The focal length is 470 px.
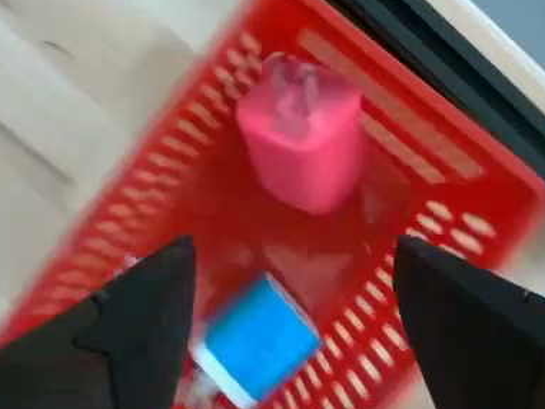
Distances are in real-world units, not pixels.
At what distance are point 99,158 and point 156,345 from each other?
5.35 inches

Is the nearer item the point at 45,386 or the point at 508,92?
the point at 45,386

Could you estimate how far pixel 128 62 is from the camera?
19.0 centimetres

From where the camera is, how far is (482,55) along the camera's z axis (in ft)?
0.655

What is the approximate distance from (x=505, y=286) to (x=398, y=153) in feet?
0.382

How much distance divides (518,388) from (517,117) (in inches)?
5.88

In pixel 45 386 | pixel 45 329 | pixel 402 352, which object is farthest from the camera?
pixel 402 352

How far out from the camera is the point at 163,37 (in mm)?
190

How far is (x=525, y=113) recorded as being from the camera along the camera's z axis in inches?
7.37

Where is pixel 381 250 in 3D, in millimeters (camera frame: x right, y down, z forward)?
(46, 20, 203)

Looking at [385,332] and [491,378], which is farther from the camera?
[385,332]

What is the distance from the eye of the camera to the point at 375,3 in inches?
7.09

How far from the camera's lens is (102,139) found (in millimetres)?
193

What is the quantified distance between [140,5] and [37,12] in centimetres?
4.2

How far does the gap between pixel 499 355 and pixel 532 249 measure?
0.161 meters

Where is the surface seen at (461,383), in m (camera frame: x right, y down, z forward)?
(0.032, 0.030, 0.082)

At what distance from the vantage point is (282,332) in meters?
0.173

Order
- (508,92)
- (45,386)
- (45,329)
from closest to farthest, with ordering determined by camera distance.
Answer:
(45,386), (45,329), (508,92)

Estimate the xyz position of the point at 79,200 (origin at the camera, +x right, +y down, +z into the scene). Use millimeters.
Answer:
(-81, -2, 195)

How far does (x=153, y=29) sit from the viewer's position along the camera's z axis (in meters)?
0.190

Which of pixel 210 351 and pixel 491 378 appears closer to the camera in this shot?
pixel 491 378

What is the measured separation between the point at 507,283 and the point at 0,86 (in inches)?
7.71

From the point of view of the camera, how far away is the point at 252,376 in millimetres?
172
